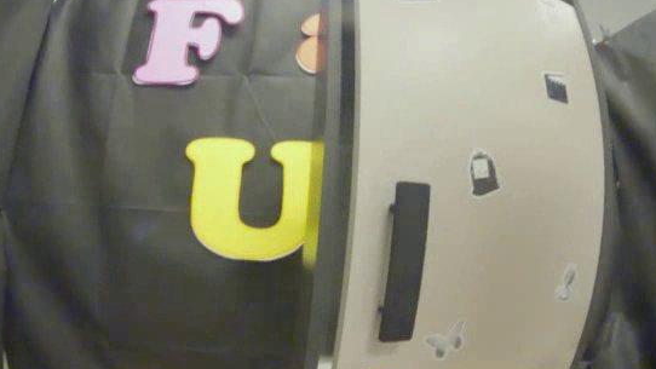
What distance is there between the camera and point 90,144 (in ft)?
2.824

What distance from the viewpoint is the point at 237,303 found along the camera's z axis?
33.92 inches

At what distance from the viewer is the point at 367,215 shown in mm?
383

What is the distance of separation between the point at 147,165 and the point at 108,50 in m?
0.426

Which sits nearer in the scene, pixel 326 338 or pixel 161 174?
pixel 326 338

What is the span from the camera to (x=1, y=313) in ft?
2.213

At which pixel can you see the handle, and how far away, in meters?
(404, 259), 0.376 meters

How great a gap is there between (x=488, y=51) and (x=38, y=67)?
3.681 feet

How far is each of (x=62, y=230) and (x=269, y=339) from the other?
24.11 inches

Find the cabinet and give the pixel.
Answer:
(471, 219)

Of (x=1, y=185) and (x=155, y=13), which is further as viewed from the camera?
(x=155, y=13)

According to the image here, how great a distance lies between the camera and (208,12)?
39.11 inches

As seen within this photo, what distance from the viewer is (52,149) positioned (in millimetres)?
821

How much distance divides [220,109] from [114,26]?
472 mm

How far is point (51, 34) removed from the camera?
0.858m

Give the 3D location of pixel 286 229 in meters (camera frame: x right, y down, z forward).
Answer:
(-0.096, 0.118, 0.887)

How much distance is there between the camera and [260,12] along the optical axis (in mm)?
1021

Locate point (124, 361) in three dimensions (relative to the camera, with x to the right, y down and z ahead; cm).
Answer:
(-51.5, 52.7, 80.5)

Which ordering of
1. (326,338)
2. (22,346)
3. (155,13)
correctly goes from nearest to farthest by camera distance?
(326,338), (22,346), (155,13)
